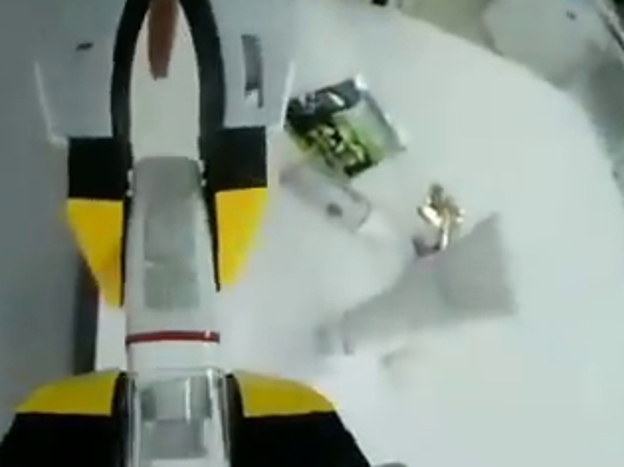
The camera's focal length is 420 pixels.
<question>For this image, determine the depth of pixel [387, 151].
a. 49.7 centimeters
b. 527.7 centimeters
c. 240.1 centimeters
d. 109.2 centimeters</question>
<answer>a</answer>
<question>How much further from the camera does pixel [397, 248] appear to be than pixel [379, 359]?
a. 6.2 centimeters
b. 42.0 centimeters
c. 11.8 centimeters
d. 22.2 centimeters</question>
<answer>a</answer>
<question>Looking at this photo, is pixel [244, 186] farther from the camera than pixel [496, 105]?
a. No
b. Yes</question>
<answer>a</answer>
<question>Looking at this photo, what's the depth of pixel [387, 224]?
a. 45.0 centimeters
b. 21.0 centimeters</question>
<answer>a</answer>
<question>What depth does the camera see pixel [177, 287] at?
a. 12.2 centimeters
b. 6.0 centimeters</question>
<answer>a</answer>
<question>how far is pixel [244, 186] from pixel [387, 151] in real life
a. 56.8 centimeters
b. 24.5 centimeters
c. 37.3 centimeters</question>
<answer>c</answer>
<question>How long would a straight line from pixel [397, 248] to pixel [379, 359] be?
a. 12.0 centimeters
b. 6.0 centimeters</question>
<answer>a</answer>
